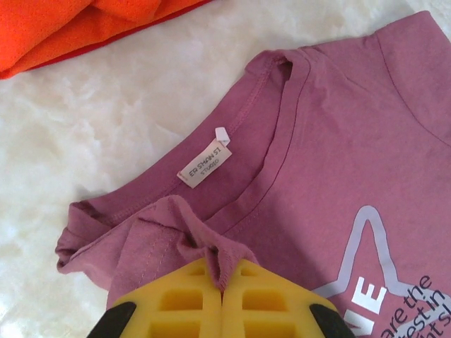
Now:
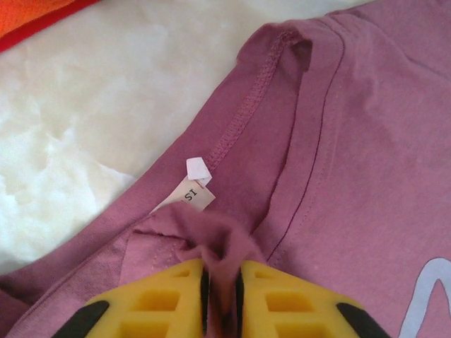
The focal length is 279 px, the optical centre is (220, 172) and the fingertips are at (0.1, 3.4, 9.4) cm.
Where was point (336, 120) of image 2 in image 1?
[304, 112]
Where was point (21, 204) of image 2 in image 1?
[104, 146]
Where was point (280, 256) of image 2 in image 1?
[270, 196]
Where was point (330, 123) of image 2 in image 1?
[301, 114]
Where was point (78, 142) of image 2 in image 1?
[144, 109]
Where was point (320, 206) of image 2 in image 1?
[295, 167]
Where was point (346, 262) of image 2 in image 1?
[310, 204]
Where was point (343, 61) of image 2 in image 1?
[309, 76]
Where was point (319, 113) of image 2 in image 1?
[294, 107]
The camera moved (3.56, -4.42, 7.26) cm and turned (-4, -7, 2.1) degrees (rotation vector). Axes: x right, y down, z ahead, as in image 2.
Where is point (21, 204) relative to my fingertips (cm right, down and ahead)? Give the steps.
In image 1: (104, 146)
Lens distortion: small
With the camera's turn undone = (104, 146) rotated by (4, 7, -2.1) degrees = (140, 131)
Disparity in x = 140 - 21 = 119 px
Pixels from centre = 140 - 220 = -80 px
Depth = (focal length × move right - pixels from centre × move ahead) / disparity = (279 × 3.56 - (-80) × 7.26) / 119 = (993.24 - (-580.8)) / 119 = 1574.04 / 119 = 13.2 cm
Right of the camera ≈ -9.6 cm
Down from the camera ≈ 1.6 cm
Offset = (right, down, depth) - fingertips = (-9.6, 1.6, 13.2) - (0.1, 3.4, 9.4) = (-9.7, -1.8, 3.8) cm
Would the fingertips close on that exact spot? no
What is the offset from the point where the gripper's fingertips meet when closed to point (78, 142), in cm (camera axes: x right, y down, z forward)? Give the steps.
In image 1: (144, 109)
Lens distortion: small
With the camera's turn undone = (144, 109) rotated by (4, 7, -2.1) degrees = (176, 92)
Disparity in x = 176 - 78 = 98 px
Pixels from centre = 176 - 220 = -44 px
Depth = (focal length × move right - pixels from centre × move ahead) / disparity = (279 × 3.56 - (-44) × 7.26) / 98 = (993.24 - (-319.44)) / 98 = 1312.68 / 98 = 13.4 cm
Right of the camera = (x - centre x) × depth / focal length = (78 - 220) × 13.4 / 279 = -6.8 cm
Down from the camera = (y - centre y) × depth / focal length = (142 - 172) × 13.4 / 279 = -1.4 cm
Offset = (right, down, depth) - fingertips = (-6.8, -1.4, 13.4) - (0.1, 3.4, 9.4) = (-6.9, -4.8, 4.0) cm
Would the fingertips close on that exact spot? no
